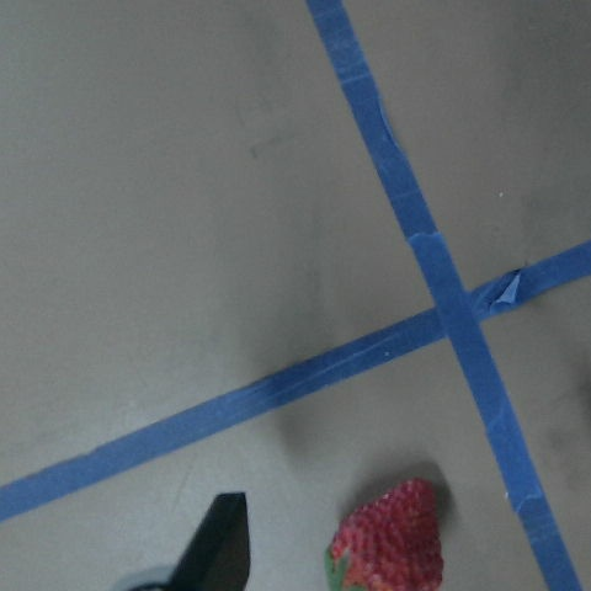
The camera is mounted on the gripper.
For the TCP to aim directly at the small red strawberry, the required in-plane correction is 0.9 centimeters to the left and 0.7 centimeters down.
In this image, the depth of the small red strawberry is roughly 15.1 centimeters.
